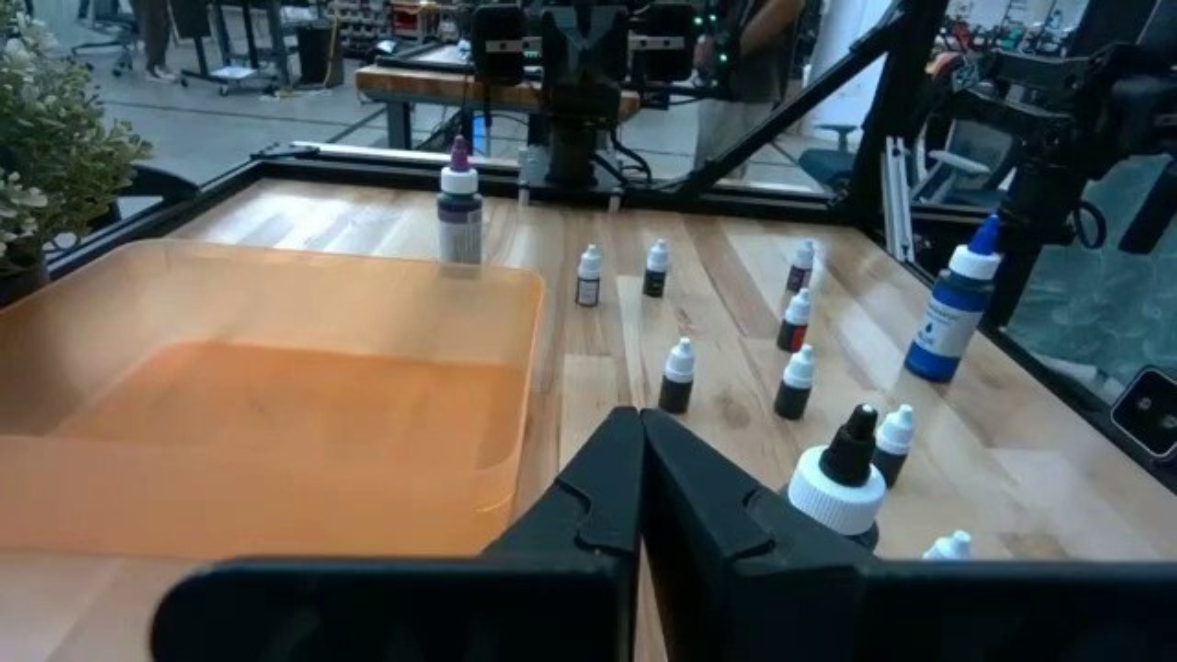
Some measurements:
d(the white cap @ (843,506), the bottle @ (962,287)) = 30.1cm
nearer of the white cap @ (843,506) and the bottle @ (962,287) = The white cap
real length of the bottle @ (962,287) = 12.1cm
